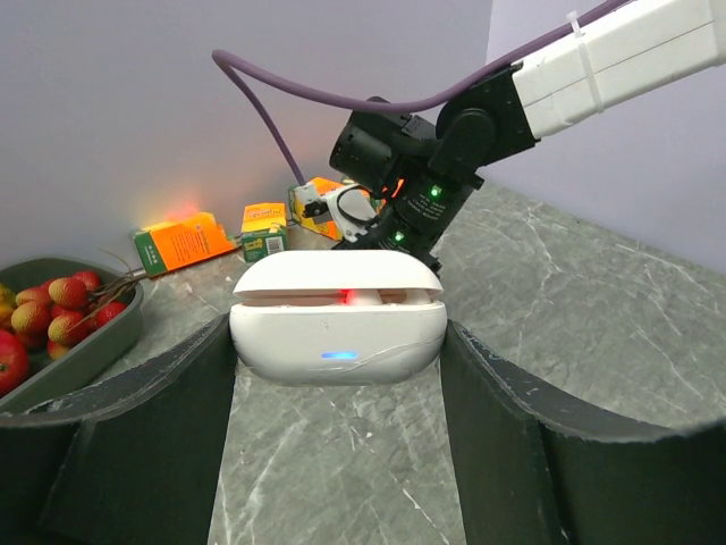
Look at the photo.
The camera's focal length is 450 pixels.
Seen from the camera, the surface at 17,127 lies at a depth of 57.5 cm.
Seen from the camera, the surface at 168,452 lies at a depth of 9.0 cm.
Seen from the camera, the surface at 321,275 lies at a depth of 13.5 cm.
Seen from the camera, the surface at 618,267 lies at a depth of 68.2 cm.
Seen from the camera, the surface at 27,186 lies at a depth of 61.2 cm.
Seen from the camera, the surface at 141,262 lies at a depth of 73.7 cm.
